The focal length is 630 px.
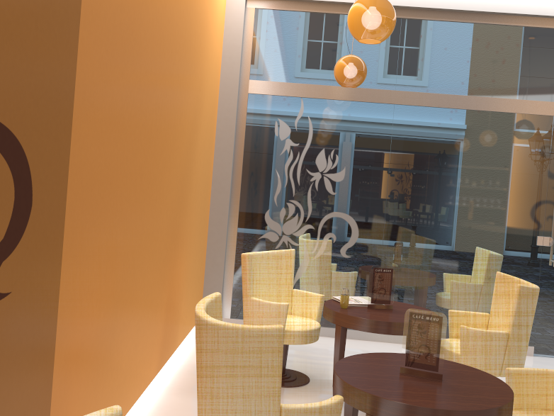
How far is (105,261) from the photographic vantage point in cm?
319

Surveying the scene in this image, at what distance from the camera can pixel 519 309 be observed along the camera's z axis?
442cm

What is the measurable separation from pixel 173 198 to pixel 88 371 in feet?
6.16

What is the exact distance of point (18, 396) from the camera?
90.2 inches

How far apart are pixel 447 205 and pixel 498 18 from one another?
2003 millimetres

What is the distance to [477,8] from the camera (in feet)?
21.0

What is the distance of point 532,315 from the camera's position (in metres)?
4.54

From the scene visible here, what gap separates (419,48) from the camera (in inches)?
257

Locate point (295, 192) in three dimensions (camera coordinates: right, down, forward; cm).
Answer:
(19, -17, 664)

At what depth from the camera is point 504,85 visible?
21.3 ft

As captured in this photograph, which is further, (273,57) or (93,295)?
(273,57)

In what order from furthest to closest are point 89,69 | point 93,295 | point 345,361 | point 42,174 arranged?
point 345,361, point 93,295, point 89,69, point 42,174

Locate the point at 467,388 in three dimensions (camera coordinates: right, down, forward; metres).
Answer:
(0.92, 0.87, 3.07)

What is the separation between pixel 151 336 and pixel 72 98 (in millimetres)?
2278

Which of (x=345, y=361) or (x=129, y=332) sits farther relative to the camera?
(x=129, y=332)

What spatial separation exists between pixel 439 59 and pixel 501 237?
1.97 metres

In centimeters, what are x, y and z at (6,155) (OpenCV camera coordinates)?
(-88, -17, 203)

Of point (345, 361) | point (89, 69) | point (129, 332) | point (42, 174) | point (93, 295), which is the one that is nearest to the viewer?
point (42, 174)

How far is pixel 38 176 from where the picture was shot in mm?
2292

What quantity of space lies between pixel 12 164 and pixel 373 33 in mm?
2389

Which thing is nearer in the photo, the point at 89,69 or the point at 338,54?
the point at 89,69

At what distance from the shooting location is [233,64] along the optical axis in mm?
6528

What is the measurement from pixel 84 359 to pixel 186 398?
168 cm
